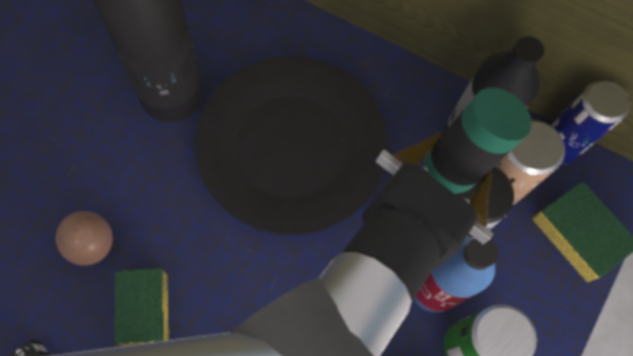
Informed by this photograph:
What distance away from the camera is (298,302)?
0.317 metres

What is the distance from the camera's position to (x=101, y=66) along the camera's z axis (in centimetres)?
85.3

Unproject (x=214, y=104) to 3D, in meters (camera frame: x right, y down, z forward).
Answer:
(-0.138, -0.098, 0.825)

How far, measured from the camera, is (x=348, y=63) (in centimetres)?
87.4

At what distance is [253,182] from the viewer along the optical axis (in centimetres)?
80.0

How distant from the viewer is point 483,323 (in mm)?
633

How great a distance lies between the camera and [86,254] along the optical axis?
70.4cm

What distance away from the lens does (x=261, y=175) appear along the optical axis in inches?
31.64

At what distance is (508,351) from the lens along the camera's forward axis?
24.59 inches

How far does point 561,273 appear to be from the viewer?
784mm

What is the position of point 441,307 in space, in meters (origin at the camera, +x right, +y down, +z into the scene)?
(0.145, 0.153, 0.719)
